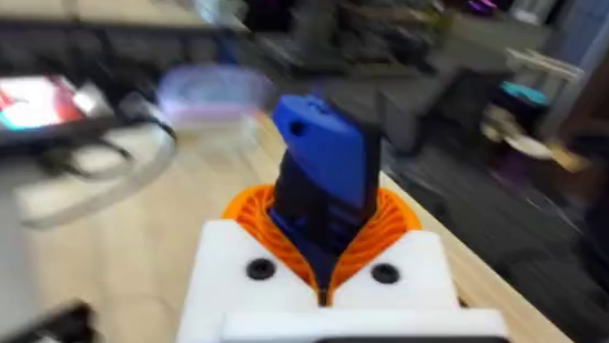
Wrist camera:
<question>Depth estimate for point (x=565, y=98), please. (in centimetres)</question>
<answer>Estimated at 309 cm.</answer>
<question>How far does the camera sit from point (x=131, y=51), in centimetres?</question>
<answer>That's 265 cm.</answer>
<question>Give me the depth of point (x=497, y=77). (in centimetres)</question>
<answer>Roughly 174 cm.</answer>
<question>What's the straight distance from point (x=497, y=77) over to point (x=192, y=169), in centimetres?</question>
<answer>150 cm</answer>
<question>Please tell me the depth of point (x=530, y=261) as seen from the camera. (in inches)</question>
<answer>Roughly 85 in from the viewpoint.</answer>
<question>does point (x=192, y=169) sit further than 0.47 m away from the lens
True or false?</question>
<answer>True.</answer>
